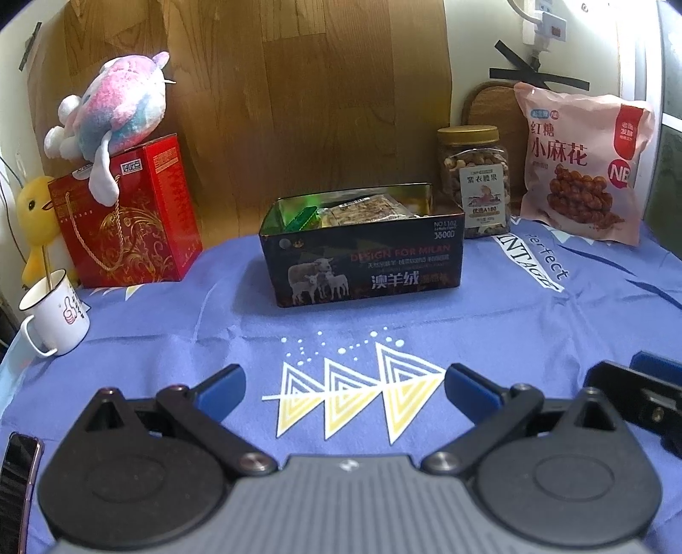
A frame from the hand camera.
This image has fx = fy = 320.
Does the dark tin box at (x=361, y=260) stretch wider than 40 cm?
No.
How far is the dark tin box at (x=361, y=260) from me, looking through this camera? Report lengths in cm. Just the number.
30.7
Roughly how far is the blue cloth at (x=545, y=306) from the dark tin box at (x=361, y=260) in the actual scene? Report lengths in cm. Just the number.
19.5
